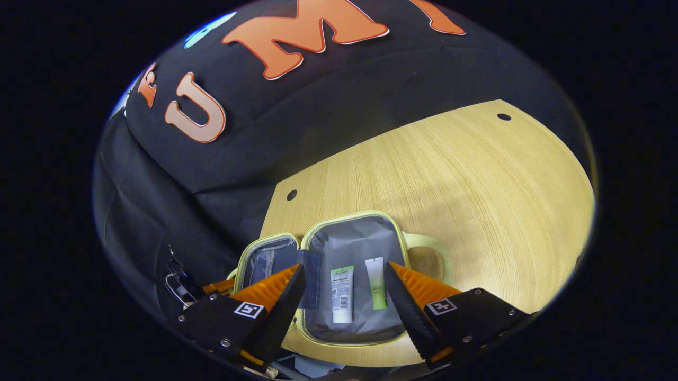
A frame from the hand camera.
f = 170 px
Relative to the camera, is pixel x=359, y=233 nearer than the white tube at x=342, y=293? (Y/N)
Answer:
N
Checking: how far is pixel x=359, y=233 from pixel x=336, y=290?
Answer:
around 15.9 centimetres
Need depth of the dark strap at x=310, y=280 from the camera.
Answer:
around 32.0 centimetres
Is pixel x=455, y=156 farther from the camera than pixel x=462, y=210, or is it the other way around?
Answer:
pixel x=455, y=156
